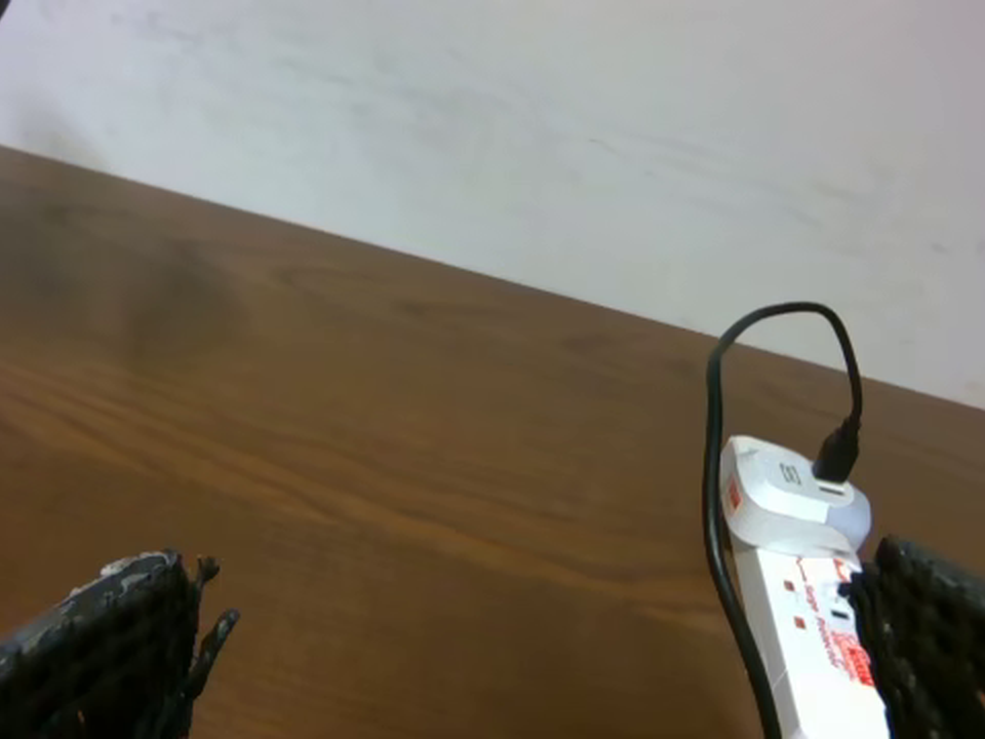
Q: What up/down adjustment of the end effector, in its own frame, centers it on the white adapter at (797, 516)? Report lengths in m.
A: down by 0.132
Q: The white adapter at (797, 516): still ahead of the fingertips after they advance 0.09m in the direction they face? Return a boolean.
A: true
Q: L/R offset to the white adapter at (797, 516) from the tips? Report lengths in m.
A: right by 0.138
